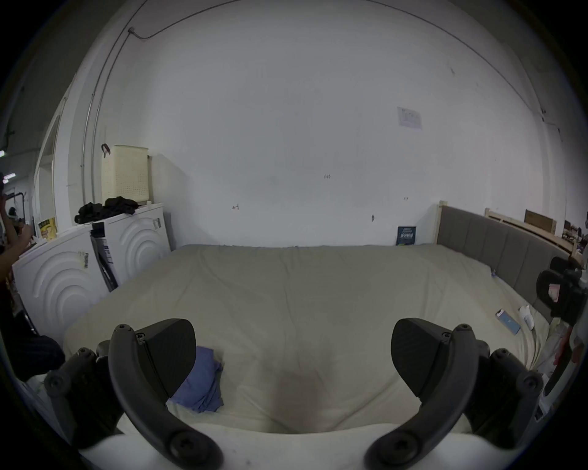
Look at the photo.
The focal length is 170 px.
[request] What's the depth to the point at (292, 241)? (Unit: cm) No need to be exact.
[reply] Roughly 123 centimetres from the viewpoint.
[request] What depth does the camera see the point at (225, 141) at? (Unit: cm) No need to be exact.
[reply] Its depth is about 105 centimetres.
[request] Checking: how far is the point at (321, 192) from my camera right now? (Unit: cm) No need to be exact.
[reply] About 113 centimetres from the camera.
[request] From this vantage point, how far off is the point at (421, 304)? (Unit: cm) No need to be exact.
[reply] That's 50 centimetres.
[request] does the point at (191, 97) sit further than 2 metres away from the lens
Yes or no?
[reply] No.
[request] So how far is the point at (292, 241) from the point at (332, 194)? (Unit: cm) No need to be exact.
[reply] They're about 43 centimetres apart.
